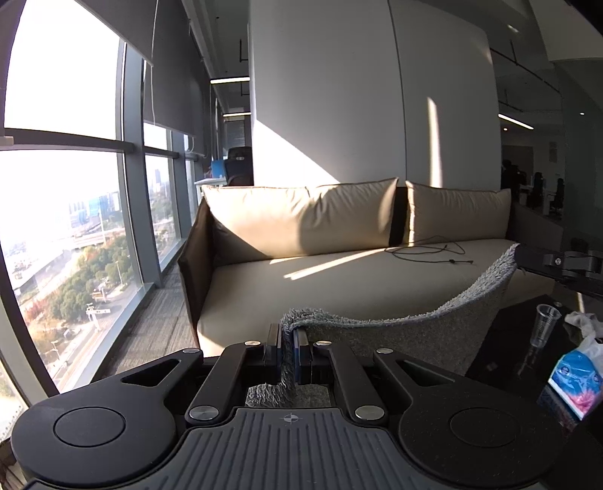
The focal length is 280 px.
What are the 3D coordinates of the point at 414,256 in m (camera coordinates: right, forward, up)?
(0.590, 1.237, 0.030)

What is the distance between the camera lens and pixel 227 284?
1.103 m

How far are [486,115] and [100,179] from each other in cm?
290.6

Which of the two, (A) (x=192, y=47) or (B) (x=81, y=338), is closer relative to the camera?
(B) (x=81, y=338)

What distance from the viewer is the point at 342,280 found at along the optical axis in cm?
105.2

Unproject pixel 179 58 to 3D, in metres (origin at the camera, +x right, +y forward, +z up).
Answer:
(-1.296, 2.516, 2.421)

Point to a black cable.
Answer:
(429,250)

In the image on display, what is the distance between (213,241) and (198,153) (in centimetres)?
355.5

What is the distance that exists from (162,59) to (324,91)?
67.70 inches

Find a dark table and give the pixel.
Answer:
(528, 339)

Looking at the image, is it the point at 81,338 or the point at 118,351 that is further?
the point at 118,351

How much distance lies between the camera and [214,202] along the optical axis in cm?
129.3

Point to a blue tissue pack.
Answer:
[573,376]

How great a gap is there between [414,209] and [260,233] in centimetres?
90.1

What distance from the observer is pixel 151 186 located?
2.495m

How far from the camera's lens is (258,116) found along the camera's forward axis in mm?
1485

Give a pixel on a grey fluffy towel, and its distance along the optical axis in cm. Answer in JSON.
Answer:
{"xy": [426, 332], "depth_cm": 17.0}

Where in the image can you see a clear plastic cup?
(542,323)

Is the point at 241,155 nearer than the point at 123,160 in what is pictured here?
No

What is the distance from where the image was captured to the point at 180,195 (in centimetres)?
344.1

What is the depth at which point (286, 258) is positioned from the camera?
135.4cm

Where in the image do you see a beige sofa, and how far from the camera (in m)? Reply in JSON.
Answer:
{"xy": [339, 279], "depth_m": 1.063}

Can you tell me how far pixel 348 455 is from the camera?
0.047 meters
